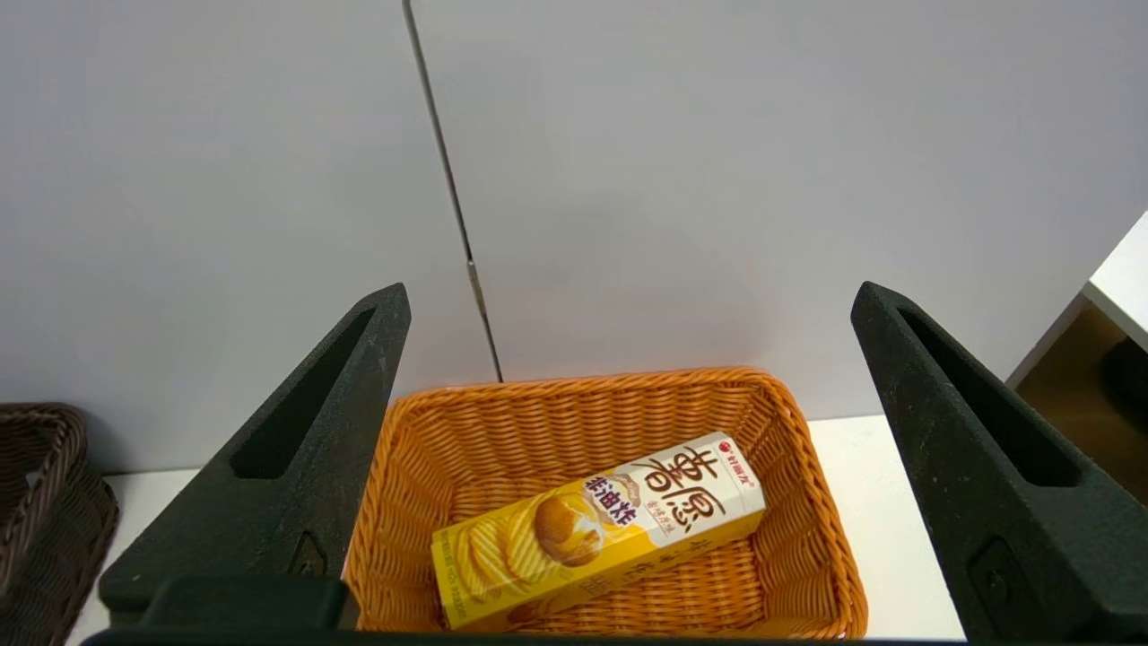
1. Let me know the depth of the orange basket @ (x=484, y=445). [cm]
45.9
2. If you measured the yellow snack box @ (x=612, y=528) with a tape, what would you get along its longest side? [cm]
21.4
3. Determine whether the yellow snack box @ (x=612, y=528) is narrower than 10 centimeters. (Y/N)
Y
4. Measure the straight-line distance from the yellow snack box @ (x=612, y=528) to the orange basket @ (x=484, y=445). [cm]
13.3
5. The yellow snack box @ (x=612, y=528) — depth? [cm]
37.3
